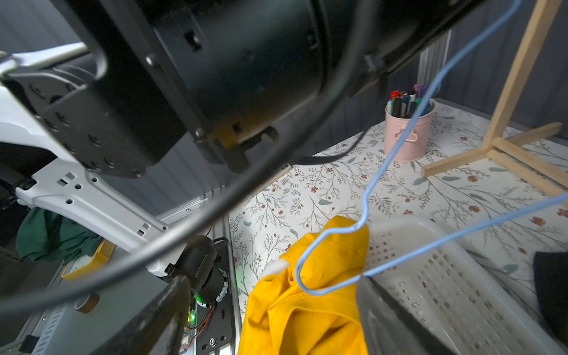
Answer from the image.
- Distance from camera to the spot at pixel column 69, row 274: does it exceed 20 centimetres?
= Yep.
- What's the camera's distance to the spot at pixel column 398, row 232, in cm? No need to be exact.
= 29
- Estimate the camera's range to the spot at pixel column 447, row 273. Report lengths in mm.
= 253
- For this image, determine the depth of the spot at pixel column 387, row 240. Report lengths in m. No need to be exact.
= 0.30
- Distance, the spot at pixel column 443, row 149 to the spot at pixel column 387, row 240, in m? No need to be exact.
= 0.33
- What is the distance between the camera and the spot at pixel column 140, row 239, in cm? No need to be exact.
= 28
